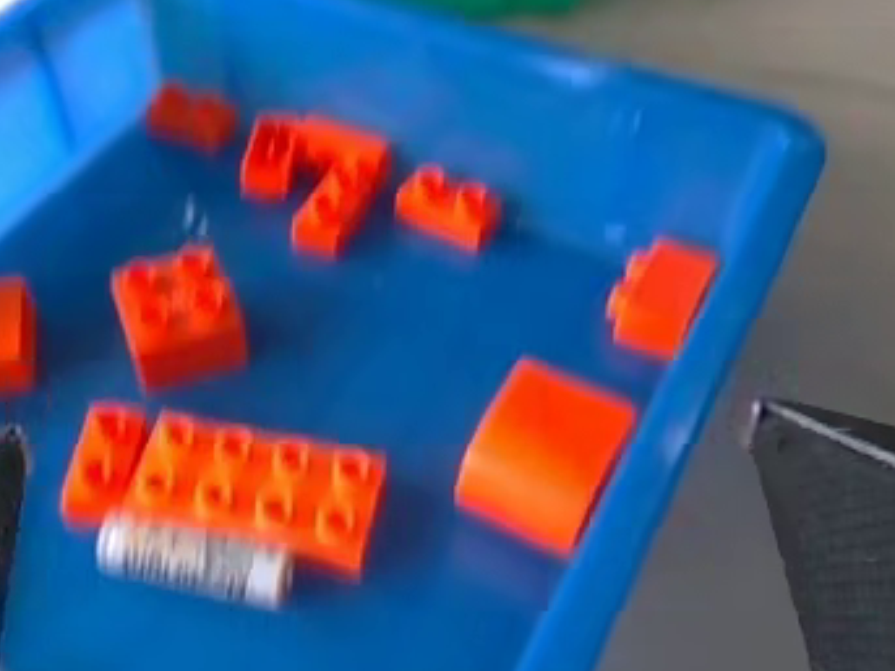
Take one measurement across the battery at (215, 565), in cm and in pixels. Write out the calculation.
Physical span ≈ 4.3 cm
Opposite edges: (97, 539), (288, 582)
Span in the image = √((288 − 97)² + (582 − 539)²) = 196 px
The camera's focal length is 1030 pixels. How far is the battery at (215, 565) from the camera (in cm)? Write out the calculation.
Distance = focal length × physical span ÷ span in the image = 1030 × 4.3 ÷ 196 = 22.6 cm
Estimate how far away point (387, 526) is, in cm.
23.7
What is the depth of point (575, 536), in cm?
21.4
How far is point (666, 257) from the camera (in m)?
0.268
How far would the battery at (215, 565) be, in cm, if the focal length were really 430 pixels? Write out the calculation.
Distance = focal length × physical span ÷ span in the image = 430 × 4.3 ÷ 196 = 9.4 cm
